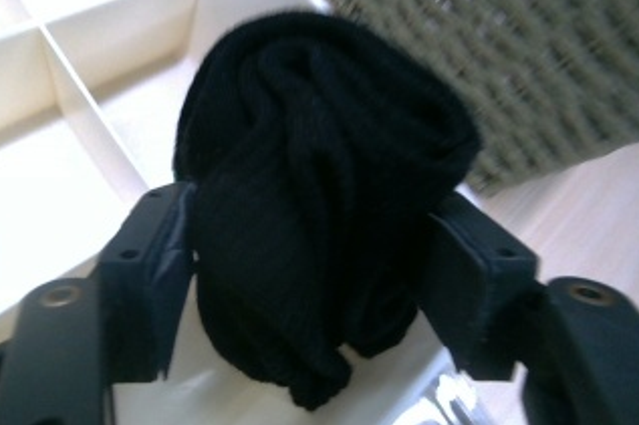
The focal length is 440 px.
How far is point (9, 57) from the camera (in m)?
0.12
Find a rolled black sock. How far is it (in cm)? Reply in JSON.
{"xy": [323, 194], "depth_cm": 7.9}
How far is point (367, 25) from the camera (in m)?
0.21
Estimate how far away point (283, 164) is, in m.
0.08
